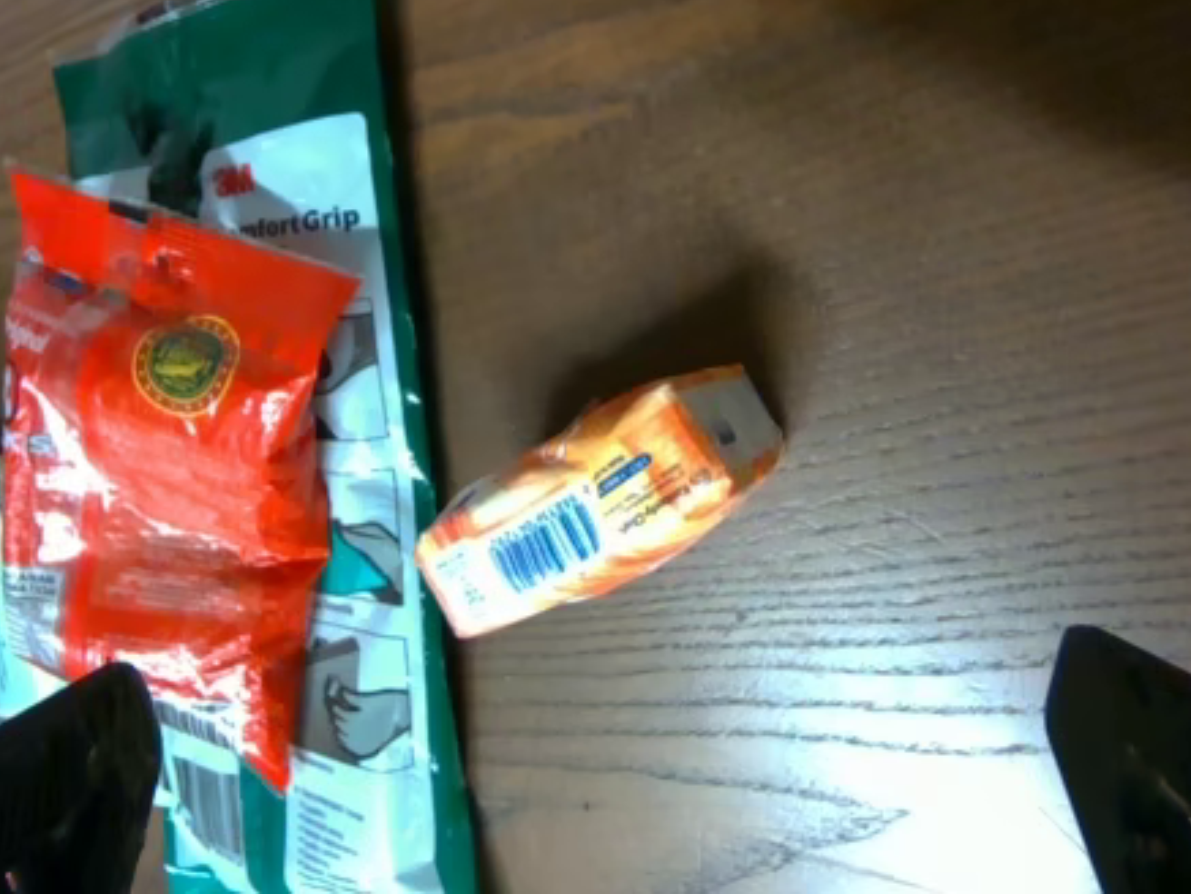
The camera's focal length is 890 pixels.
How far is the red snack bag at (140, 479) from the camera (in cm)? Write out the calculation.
Physical span: about 8.7 cm
Edge pixels: (3, 465), (325, 499)
Span in pixels = sqrt((325 - 3)^2 + (499 - 465)^2) = 324 px
Depth = focal length * physical span / span in pixels = 890 * 8.7 / 324 = 23.9 cm
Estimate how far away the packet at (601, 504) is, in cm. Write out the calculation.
Physical span: about 3.2 cm
Edge pixels: (558, 437), (645, 572)
Span in pixels = sqrt((645 - 558)^2 + (572 - 437)^2) = 161 px
Depth = focal length * physical span / span in pixels = 890 * 3.2 / 161 = 17.7 cm
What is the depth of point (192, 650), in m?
0.242
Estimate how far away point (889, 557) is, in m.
0.204
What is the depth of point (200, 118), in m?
0.258
